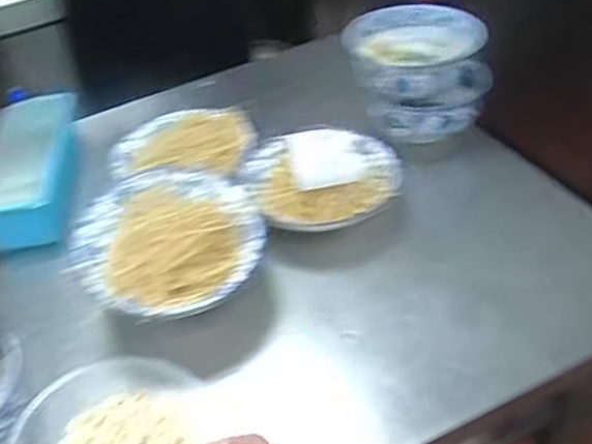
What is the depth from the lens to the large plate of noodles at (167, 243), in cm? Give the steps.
Edge pixels: (68, 243), (265, 243)
True span parallel to the image plane: about 21.4 cm
Apparent span = 265 - 68 = 197 px
Focal length: about 630 px
Distance from the camera = focal length * true span / apparent span = 630 * 21.4 / 197 = 68.4 cm
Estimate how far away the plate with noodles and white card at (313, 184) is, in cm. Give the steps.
Edge pixels: (245, 186), (401, 162)
True span parallel to the image plane: about 19.8 cm
Apparent span = sqrt((401 - 245)^2 + (186 - 162)^2) = 158 px
Distance from the camera = focal length * true span / apparent span = 630 * 19.8 / 158 = 78.9 cm
